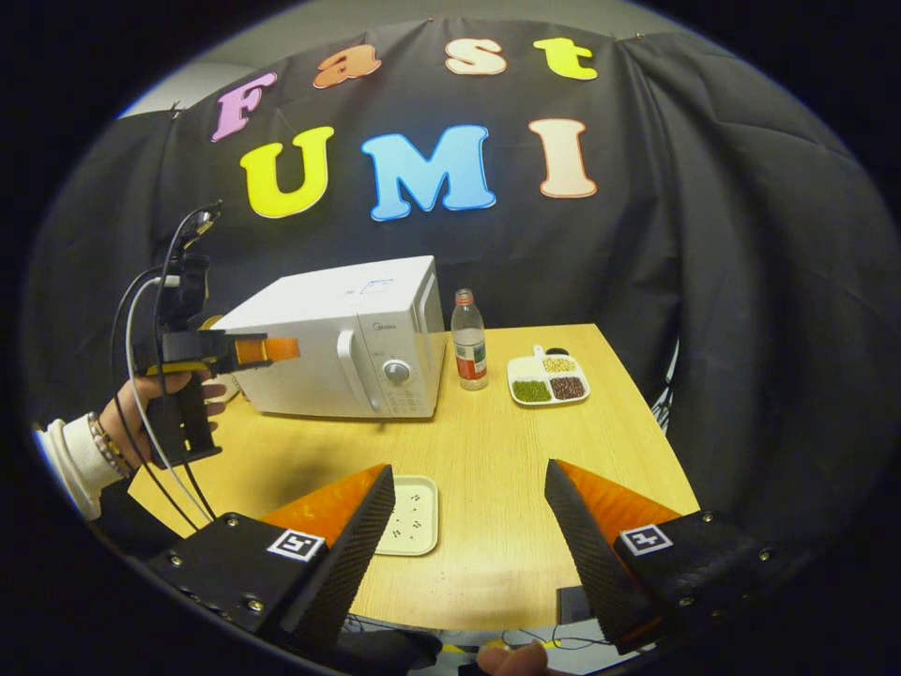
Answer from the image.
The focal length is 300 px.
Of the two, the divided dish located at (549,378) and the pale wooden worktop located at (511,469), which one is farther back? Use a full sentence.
In this photo, of the divided dish located at (549,378) and the pale wooden worktop located at (511,469), the more distant one is the divided dish.
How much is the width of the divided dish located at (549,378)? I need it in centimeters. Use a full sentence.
The divided dish located at (549,378) measures 16.3 centimeters across.
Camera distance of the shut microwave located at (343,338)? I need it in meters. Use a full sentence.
The estimated depth of the shut microwave located at (343,338) from the camera is 0.422 meters.
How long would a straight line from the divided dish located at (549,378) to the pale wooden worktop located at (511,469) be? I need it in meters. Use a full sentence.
The vector from the divided dish located at (549,378) to the pale wooden worktop located at (511,469) has a length of 0.233 meters.
